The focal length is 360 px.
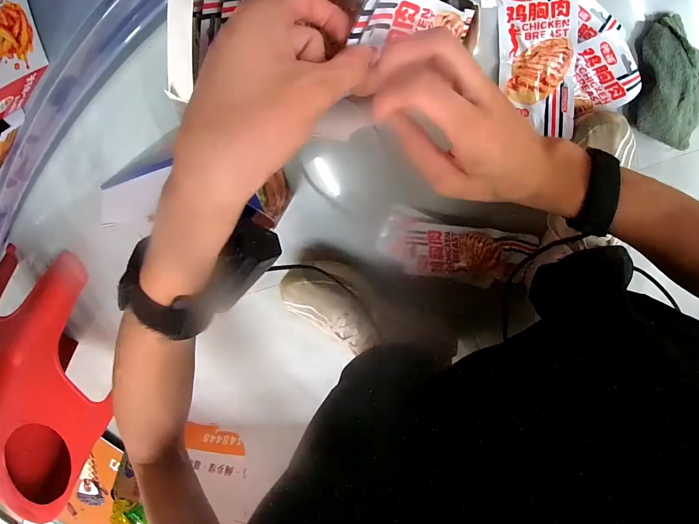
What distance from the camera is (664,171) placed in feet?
1.045

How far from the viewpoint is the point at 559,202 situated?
0.211m

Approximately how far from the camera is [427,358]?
0.460m

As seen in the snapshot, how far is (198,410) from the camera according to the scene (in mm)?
954

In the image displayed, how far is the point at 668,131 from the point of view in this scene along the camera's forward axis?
25.3 cm

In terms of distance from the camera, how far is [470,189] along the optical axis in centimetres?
21.1

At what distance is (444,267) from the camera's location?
1.477 feet

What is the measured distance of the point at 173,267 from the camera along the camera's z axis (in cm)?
15.9

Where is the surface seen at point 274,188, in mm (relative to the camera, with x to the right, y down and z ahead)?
(-84, -80, 391)

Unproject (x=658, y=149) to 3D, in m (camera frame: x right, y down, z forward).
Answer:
(0.377, -0.136, 0.310)

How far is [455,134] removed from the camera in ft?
0.573
